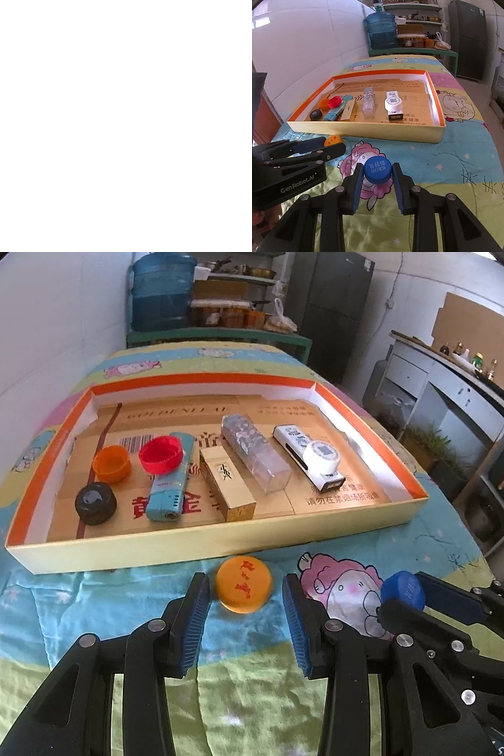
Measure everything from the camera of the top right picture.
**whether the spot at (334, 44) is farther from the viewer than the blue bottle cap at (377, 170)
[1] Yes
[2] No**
1

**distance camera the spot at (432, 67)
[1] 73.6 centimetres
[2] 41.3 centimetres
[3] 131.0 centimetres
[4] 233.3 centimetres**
2

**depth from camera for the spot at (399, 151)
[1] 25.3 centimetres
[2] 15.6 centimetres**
2

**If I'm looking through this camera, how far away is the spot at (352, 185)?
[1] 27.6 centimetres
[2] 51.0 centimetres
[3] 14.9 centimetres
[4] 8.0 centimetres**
4

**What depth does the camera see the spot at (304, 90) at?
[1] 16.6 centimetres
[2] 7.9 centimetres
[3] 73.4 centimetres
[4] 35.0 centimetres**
4

